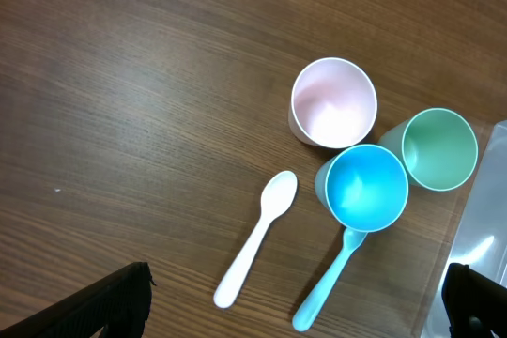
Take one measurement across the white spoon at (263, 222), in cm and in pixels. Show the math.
Physical size ≈ 15.8 cm
Endpoints: (222, 307), (289, 172)
Size in pixels = √((289 - 222)² + (307 - 172)²) = 151 px
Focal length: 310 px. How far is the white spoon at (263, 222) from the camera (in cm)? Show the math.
Depth = focal length × physical size / size in pixels = 310 × 15.8 / 151 = 32.4 cm
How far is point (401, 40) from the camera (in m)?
0.364
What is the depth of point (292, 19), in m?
0.341
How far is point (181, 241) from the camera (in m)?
0.316
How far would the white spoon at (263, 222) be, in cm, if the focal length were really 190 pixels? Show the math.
Depth = focal length × physical size / size in pixels = 190 × 15.8 / 151 = 19.9 cm
